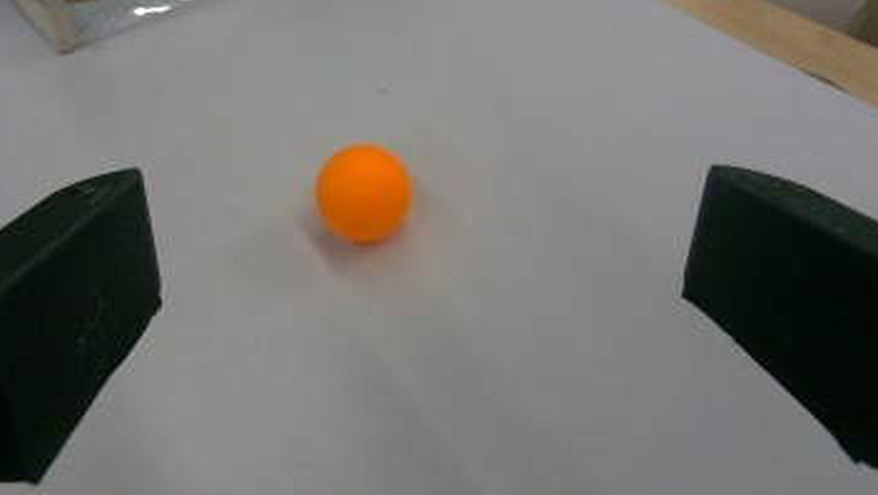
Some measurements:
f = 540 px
Q1. need width of the ball
(Unit: cm)
A1. 3.8 centimeters.

